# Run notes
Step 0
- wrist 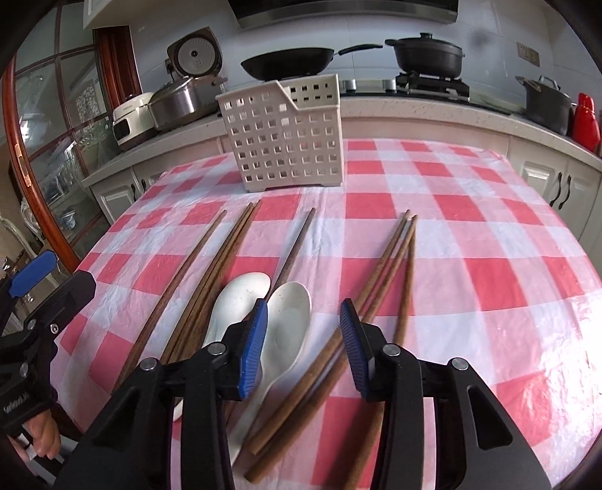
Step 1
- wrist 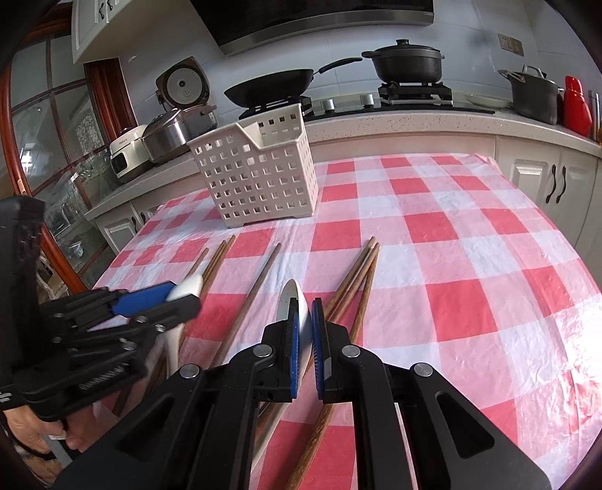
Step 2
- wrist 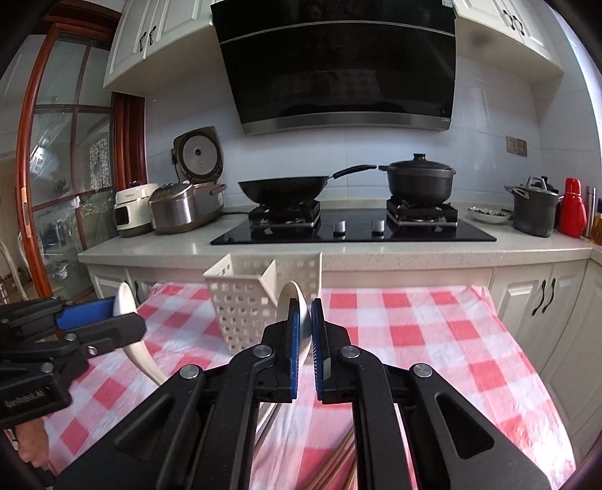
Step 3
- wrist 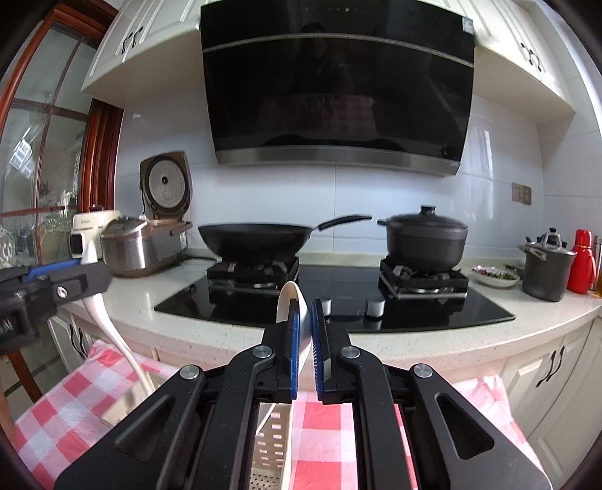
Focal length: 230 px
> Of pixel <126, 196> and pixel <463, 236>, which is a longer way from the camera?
Pixel <126, 196>
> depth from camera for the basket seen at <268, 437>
About 15.7 cm
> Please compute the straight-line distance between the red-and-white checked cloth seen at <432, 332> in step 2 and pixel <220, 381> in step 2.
About 39.2 cm
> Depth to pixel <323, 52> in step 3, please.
About 51.6 cm
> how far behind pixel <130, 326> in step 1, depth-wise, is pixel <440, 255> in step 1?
About 10.7 cm
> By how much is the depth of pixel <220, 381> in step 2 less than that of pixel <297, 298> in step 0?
8.3 cm
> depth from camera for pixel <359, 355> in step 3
About 7.8 cm
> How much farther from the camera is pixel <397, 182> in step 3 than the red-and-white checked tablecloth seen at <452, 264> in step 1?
64.1 cm
